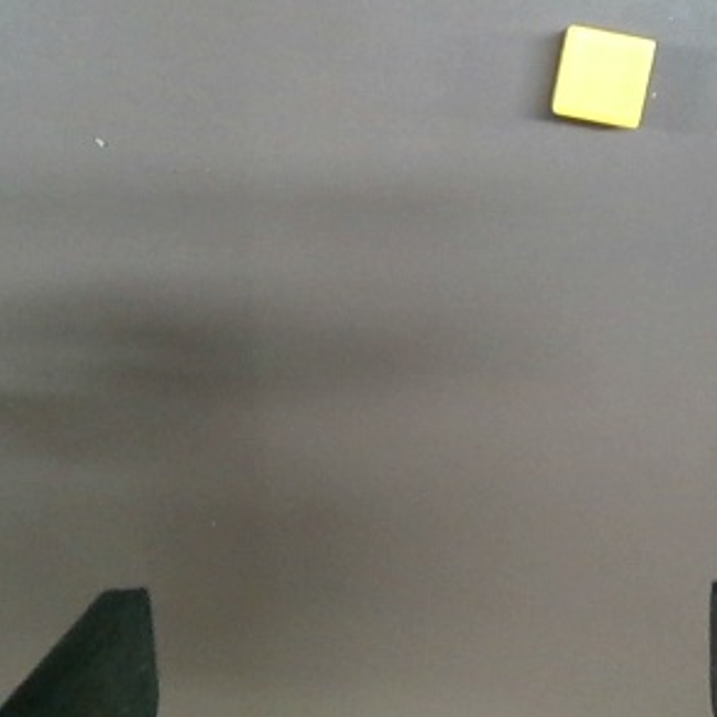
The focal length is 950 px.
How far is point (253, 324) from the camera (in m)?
0.62
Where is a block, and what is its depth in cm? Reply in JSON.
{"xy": [605, 67], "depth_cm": 53.4}
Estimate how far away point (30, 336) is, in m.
0.63
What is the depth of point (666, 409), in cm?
61.8
